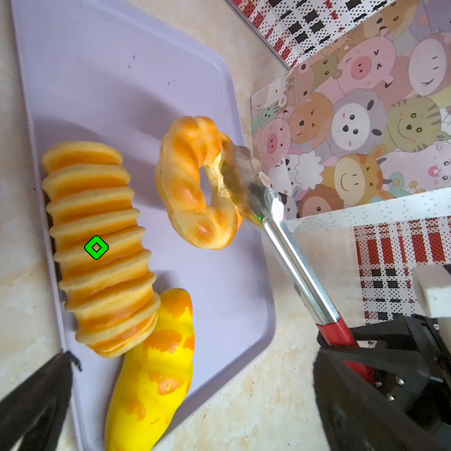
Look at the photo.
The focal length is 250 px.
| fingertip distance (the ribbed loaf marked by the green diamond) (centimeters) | 10.3 |
